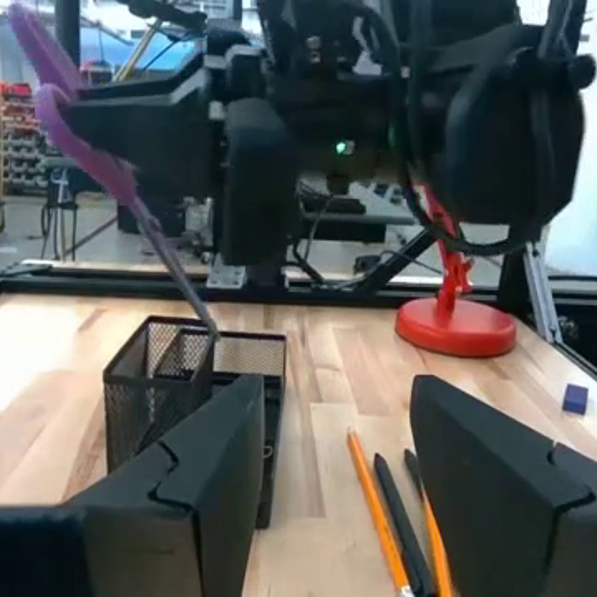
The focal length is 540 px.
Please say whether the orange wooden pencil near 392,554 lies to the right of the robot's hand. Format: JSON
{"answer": true}
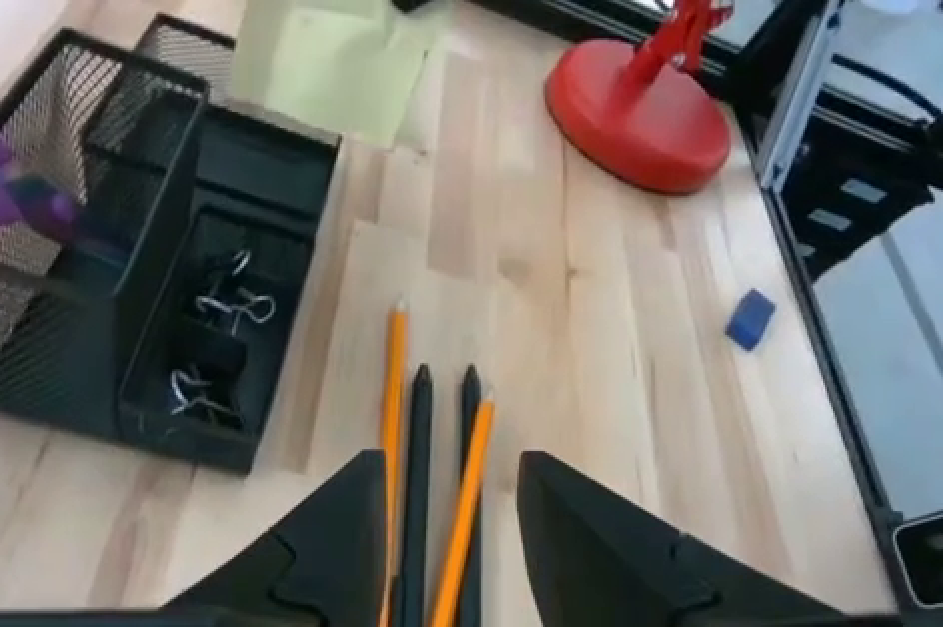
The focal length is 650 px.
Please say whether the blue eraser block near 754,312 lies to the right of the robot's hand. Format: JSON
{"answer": true}
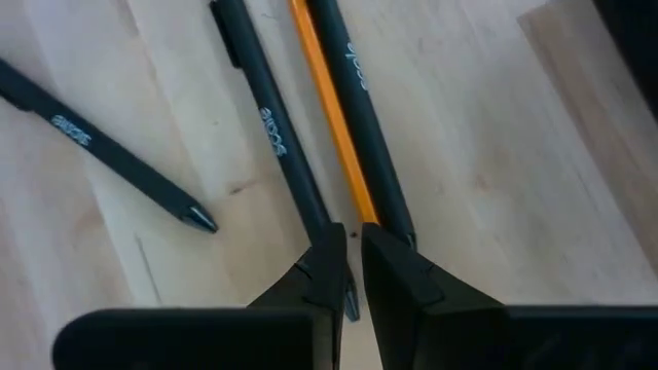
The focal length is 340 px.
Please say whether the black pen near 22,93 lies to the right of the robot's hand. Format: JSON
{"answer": false}
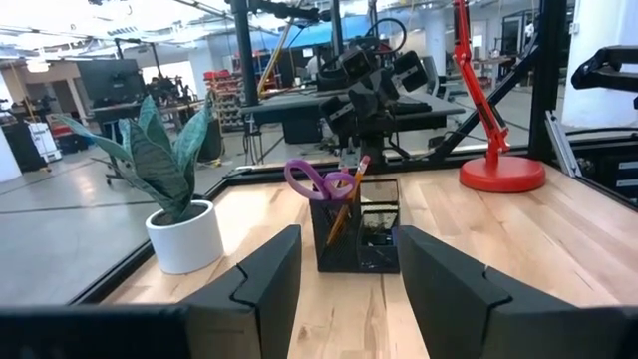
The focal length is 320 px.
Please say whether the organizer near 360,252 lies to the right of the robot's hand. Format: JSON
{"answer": true}
